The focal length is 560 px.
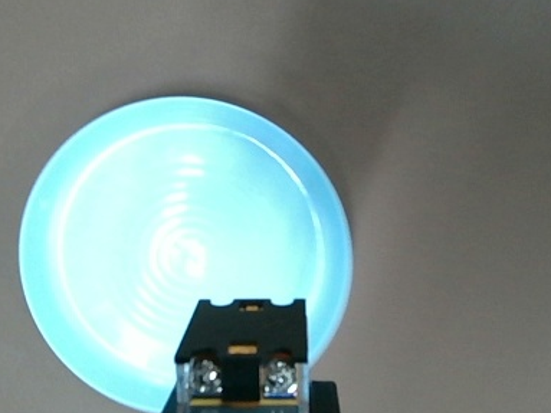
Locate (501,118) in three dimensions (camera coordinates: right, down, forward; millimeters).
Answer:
(131, -51, 321)

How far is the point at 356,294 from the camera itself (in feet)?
1.10

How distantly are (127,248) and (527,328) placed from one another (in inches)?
9.81

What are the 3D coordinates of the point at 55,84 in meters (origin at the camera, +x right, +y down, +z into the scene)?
(-0.122, -0.068, 0.312)

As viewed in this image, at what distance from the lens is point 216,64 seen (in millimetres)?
313

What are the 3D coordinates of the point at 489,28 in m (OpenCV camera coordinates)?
(0.121, -0.101, 0.313)

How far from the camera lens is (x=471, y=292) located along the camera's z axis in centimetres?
33.7

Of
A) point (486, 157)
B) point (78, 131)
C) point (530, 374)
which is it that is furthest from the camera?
point (530, 374)

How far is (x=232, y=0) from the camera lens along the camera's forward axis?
30.7cm

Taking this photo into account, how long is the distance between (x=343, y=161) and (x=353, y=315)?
0.308 ft

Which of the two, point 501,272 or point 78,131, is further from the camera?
point 501,272

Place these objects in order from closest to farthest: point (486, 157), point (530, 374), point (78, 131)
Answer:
1. point (78, 131)
2. point (486, 157)
3. point (530, 374)

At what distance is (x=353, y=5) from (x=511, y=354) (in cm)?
23.3

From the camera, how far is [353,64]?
1.031 feet

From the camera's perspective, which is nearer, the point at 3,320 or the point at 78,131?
the point at 78,131

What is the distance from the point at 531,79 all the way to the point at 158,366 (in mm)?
275

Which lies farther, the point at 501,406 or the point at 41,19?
the point at 501,406

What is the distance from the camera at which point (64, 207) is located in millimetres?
314

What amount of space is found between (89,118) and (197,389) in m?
0.23

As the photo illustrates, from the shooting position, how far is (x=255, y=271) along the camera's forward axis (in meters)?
0.33

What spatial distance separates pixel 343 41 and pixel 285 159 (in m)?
0.07

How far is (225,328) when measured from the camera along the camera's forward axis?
128 millimetres

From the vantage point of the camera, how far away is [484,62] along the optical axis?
0.32 meters
